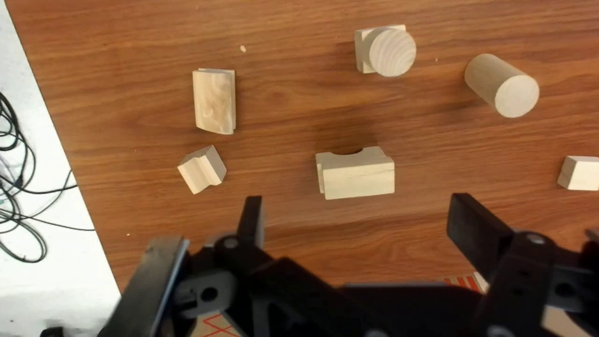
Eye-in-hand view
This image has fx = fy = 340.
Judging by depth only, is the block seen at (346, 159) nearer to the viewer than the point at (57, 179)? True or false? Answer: true
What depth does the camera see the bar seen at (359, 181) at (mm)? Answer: 300
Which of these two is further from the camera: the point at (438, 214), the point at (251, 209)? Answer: point at (438, 214)
